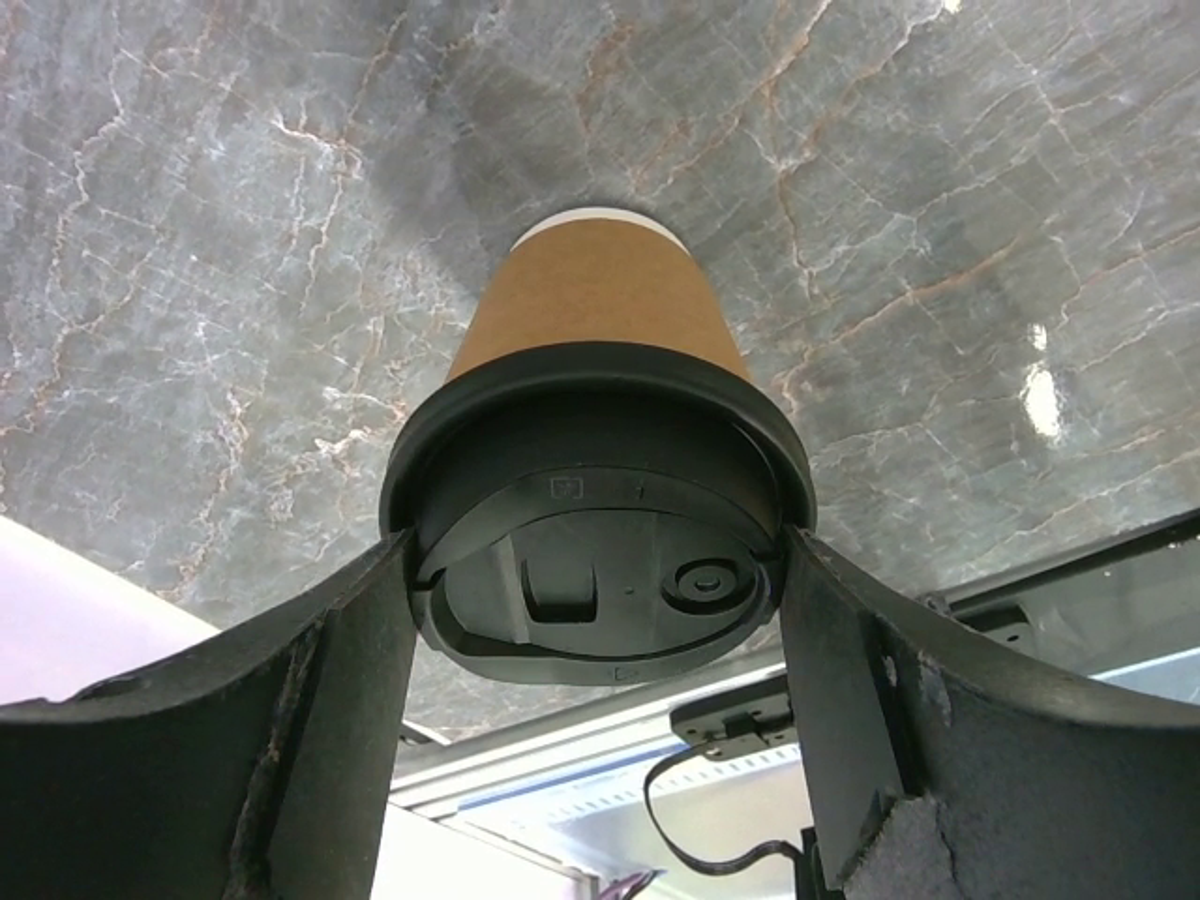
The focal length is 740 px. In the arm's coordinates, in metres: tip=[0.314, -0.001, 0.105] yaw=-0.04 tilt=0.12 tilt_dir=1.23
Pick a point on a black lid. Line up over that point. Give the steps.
Black lid: at (597, 544)
Where the gripper would land: (602, 544)
Error right in the image ≈ -0.001 m
Error up in the image ≈ 0.011 m
Image right, in the arm's axes = (cos(yaw), sin(yaw)) = (cos(-0.04), sin(-0.04)) = (0.999, -0.040)
Image up, in the arm's axes = (-sin(yaw), cos(yaw)) = (0.040, 0.999)
Move = error right × image right + error up × image up = -0.001 × (0.999, -0.040) + 0.011 × (0.040, 0.999) = (-0.001, 0.011) m
New position = tip + move = (0.314, -0.001) + (-0.001, 0.011) = (0.313, 0.010) m
Distance to move = √((-0.001)² + 0.011²) = 0.011 m
Lined up before moving (within 0.02 m)? 0.011 < 0.02, so yes
